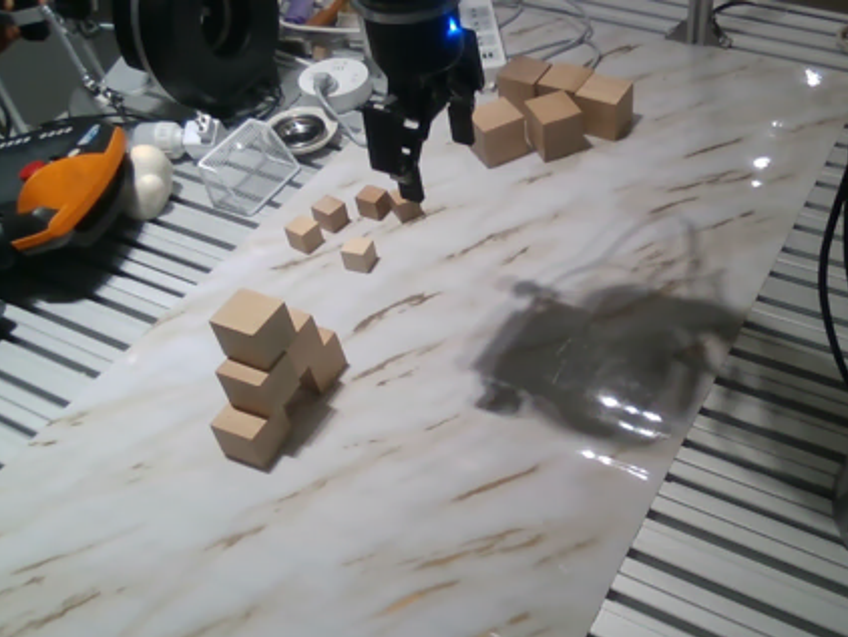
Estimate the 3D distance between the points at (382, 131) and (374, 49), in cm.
6.3
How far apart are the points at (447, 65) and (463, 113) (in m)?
0.106
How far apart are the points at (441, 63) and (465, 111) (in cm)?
10.8
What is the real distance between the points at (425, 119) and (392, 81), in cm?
4.1
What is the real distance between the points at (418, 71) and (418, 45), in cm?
2.2
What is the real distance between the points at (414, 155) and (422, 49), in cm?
9.2
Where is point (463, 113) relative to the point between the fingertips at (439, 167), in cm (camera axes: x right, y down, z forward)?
2.2, -4.9, -0.1
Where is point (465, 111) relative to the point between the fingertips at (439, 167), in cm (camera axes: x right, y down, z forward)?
2.4, -5.0, -0.4
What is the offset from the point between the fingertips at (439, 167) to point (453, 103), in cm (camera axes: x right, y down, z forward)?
1.3, -5.8, -0.2
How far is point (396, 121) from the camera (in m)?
0.735
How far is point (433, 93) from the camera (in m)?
0.757
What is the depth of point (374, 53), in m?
0.733
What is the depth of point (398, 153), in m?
0.750
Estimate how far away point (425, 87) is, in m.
0.758
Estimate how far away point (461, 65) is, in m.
0.822
